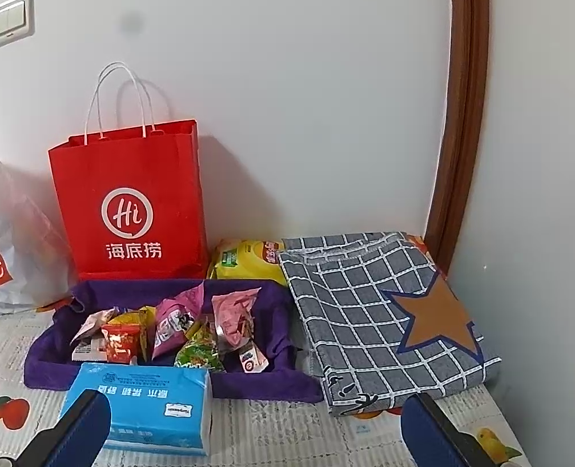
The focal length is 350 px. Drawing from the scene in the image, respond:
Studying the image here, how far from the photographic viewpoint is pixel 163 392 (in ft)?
1.017

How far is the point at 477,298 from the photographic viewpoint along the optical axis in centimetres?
60.1

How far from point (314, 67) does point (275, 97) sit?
3.35 inches

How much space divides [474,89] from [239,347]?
588 millimetres

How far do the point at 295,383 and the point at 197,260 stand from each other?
25.7cm

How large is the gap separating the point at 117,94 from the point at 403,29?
502 millimetres

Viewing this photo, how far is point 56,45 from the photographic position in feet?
1.448

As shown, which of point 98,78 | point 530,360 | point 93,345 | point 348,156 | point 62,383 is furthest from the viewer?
point 348,156

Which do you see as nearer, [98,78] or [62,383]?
[62,383]

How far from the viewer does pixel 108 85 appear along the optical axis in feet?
1.637

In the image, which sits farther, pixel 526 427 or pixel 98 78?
pixel 98 78

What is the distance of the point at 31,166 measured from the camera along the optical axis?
1.714ft

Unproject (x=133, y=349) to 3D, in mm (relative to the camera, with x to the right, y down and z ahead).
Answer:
(-192, 141, 393)

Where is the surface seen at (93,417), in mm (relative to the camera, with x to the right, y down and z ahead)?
(-54, 50, 78)

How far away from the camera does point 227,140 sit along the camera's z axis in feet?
1.911

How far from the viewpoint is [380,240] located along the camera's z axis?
61.9cm

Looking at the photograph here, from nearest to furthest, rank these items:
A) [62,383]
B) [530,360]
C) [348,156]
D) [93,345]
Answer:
[62,383] < [93,345] < [530,360] < [348,156]

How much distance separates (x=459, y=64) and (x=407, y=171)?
0.795 feet

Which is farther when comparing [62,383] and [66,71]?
[66,71]

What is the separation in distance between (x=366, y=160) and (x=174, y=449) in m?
0.558

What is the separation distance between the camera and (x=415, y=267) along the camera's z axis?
1.856ft

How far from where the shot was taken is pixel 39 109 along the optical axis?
48.2 centimetres

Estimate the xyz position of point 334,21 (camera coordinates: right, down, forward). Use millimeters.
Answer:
(86, -361, 516)
